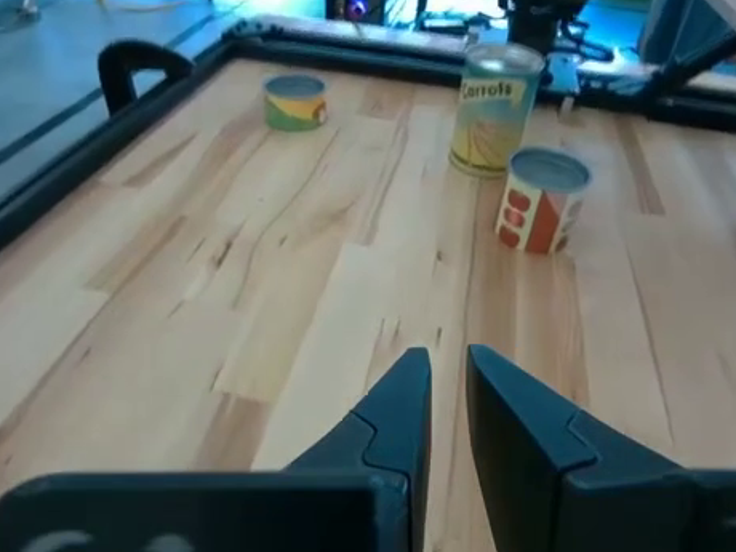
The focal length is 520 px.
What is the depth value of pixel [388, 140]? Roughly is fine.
I'd estimate 52 centimeters.
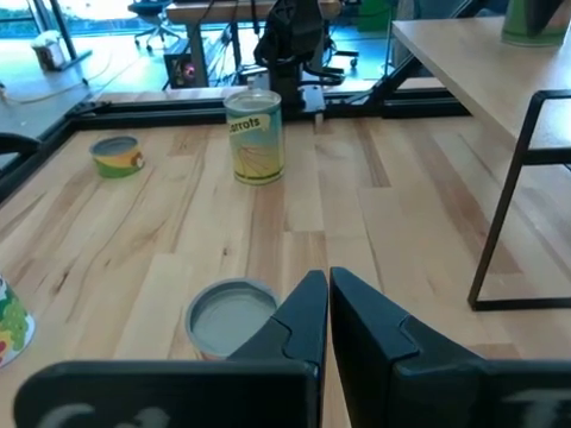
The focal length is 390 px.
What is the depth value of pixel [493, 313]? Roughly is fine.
I'd estimate 31 centimeters.
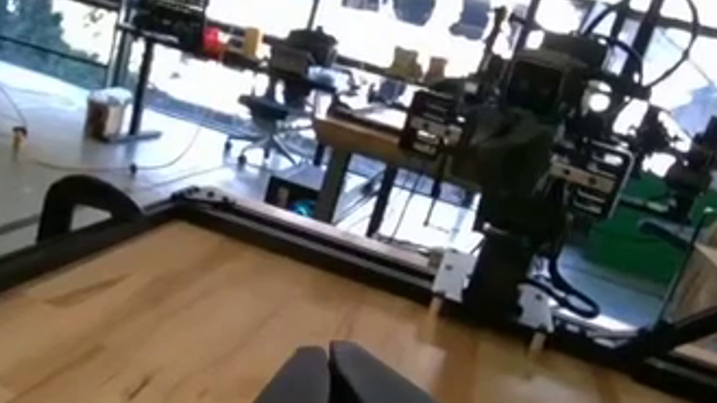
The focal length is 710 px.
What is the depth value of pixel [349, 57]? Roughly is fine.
I'd estimate 425 centimeters.
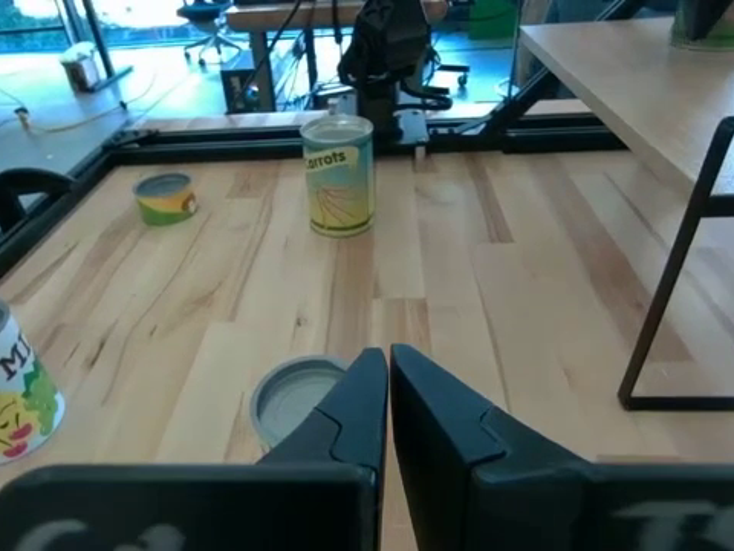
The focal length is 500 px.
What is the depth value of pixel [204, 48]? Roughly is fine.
I'd estimate 422 centimeters.
